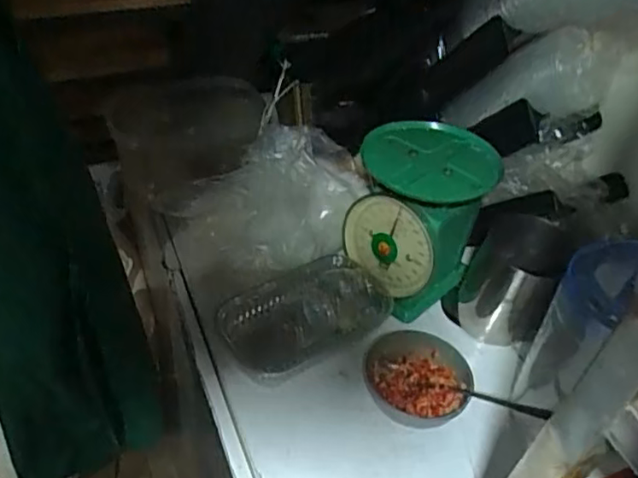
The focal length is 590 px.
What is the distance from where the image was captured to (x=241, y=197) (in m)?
0.815

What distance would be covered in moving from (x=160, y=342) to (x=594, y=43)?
3.137 ft

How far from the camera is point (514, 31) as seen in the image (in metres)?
0.770

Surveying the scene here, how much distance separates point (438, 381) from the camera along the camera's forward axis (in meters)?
0.653

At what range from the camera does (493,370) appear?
2.554ft

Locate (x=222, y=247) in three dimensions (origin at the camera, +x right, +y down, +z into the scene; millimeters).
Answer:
(-135, 11, 811)

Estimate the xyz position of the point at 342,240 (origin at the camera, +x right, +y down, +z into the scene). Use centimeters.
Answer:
(3.2, 0.2, 83.8)

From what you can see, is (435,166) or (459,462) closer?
(459,462)

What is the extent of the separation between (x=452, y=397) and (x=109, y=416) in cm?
53.9

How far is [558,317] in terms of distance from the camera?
603mm

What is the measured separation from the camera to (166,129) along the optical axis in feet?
3.221

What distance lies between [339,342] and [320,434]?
11.1 centimetres

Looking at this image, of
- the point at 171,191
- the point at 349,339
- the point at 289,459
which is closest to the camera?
the point at 289,459

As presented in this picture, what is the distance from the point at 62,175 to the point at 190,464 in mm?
963

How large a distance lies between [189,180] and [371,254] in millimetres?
298

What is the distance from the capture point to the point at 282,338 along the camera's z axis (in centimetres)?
70.1

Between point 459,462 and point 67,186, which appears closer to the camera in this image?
point 459,462

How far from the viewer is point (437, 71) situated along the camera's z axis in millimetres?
941

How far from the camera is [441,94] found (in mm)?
969

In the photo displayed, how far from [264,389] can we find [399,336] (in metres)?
0.170

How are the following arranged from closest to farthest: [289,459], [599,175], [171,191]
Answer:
[289,459], [599,175], [171,191]

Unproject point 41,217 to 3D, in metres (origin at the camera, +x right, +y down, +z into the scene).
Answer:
(-0.378, -0.030, 0.775)

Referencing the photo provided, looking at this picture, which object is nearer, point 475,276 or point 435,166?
point 435,166
